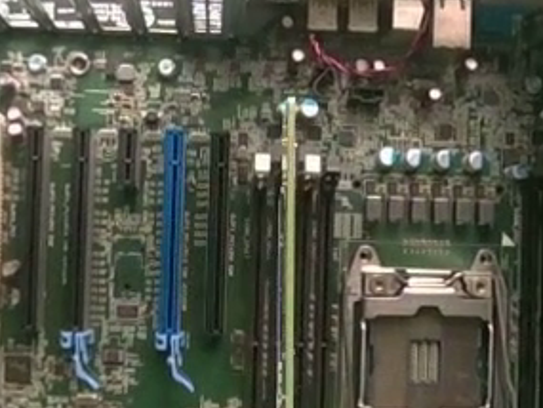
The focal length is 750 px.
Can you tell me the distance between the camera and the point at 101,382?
333 millimetres

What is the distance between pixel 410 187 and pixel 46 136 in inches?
6.54

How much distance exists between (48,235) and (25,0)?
102mm

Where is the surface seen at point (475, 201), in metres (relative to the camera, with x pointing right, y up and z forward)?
(0.094, 0.001, 0.348)

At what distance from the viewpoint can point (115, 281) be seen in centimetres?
33.7

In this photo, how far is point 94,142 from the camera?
13.14 inches

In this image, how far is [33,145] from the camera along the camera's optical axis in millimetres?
327

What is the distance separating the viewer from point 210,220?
0.337m

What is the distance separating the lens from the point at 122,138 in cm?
33.0

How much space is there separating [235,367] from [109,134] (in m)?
0.120

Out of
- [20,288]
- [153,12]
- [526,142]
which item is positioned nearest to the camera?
[153,12]

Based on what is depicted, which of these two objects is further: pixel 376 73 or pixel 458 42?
pixel 376 73

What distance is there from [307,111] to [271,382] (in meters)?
0.123

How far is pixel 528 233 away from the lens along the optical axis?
352mm

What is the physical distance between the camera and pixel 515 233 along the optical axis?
0.352 metres

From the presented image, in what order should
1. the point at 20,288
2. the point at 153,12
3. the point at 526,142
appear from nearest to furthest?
the point at 153,12 → the point at 20,288 → the point at 526,142

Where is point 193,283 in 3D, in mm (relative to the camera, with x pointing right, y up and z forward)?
(-35, -36, 339)

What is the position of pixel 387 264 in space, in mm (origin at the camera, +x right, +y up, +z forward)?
(53, -28, 346)

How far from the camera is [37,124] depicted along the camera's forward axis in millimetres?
335

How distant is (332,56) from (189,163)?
3.24 inches

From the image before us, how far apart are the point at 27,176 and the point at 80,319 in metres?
0.067

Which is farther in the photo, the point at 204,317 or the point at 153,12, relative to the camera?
the point at 204,317
